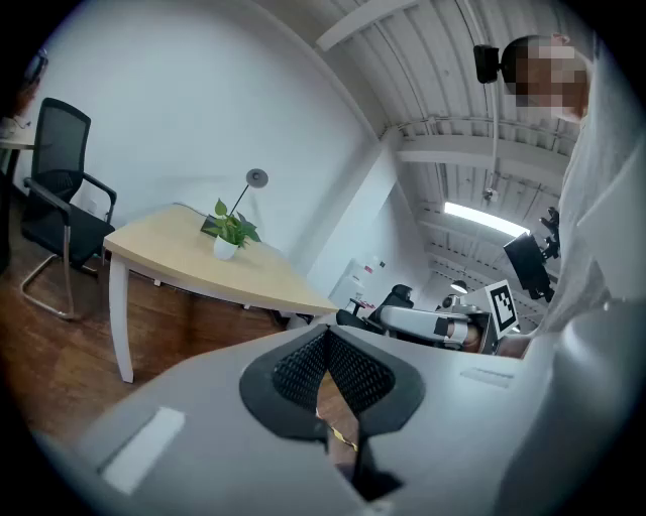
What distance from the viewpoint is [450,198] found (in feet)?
7.320

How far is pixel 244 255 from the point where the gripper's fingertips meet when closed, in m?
0.822

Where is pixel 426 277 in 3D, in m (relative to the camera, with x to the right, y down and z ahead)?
(3.948, 0.879, 5.217)

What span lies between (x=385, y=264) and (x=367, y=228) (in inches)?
53.14

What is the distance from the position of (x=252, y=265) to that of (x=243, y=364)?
0.740m

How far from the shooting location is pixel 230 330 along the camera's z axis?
1173 mm

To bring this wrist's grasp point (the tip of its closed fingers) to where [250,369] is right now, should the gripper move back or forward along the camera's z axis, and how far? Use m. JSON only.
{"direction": "back", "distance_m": 0.054}

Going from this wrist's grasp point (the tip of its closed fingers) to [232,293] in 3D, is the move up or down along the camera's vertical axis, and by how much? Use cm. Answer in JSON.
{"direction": "down", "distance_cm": 7.0}

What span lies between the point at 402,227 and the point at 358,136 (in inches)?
76.54

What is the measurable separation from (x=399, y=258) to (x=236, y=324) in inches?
127.41

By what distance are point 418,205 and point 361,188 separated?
2.157 meters

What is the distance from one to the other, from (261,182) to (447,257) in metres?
5.299

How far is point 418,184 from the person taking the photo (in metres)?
2.500

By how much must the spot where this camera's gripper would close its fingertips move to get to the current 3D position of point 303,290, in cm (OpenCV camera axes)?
(-12.0, 14.2, 70.3)

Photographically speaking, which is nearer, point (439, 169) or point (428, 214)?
point (439, 169)

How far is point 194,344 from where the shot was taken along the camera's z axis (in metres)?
0.809

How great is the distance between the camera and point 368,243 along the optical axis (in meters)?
2.355

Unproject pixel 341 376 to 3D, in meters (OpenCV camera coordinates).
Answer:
(0.011, 0.079, 0.083)

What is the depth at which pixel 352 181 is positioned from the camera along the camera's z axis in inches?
65.50

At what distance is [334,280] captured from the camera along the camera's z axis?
5.827 feet

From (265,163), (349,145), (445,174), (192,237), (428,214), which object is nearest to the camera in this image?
(192,237)

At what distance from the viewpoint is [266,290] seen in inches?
22.23

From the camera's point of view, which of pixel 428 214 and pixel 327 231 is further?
pixel 428 214

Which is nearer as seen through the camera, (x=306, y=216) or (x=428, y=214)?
(x=306, y=216)

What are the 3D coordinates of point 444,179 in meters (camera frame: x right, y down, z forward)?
(1.985, -1.241, 1.979)

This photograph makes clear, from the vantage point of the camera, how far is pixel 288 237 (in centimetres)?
150.3

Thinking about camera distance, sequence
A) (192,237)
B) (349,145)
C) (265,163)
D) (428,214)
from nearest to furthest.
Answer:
1. (192,237)
2. (265,163)
3. (349,145)
4. (428,214)
